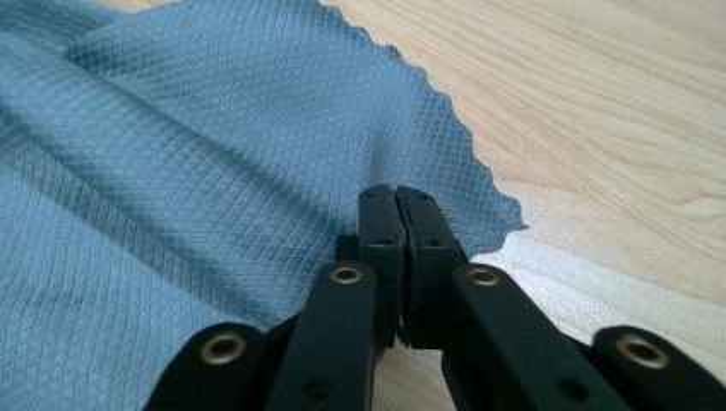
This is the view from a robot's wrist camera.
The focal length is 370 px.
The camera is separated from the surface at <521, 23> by 0.157 metres.
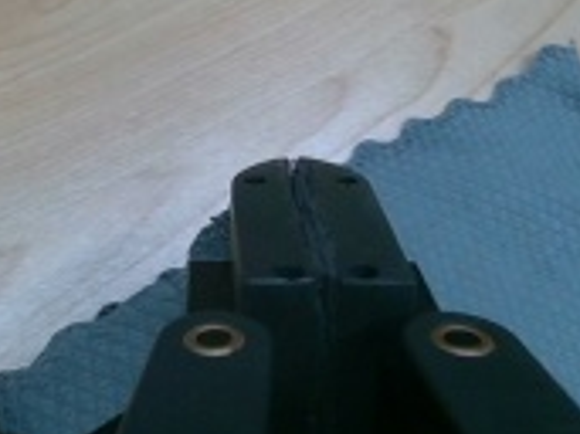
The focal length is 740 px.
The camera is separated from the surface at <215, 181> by 0.157 metres.
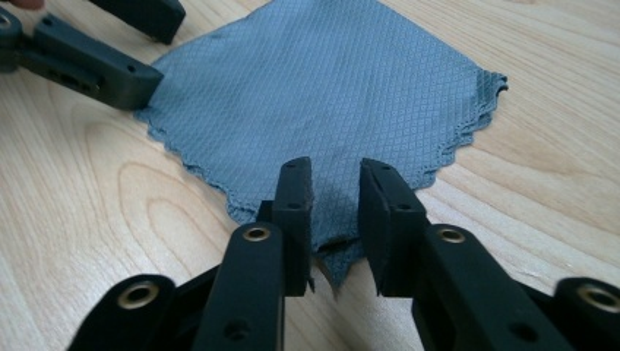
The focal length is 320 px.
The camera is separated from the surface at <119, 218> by 0.113 metres.
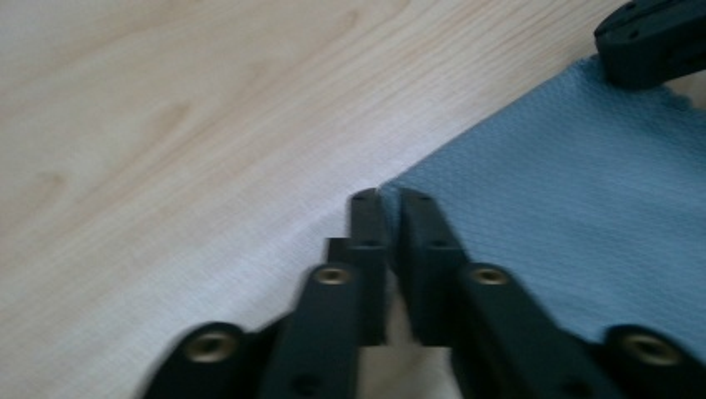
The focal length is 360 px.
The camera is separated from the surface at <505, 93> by 0.140 metres.
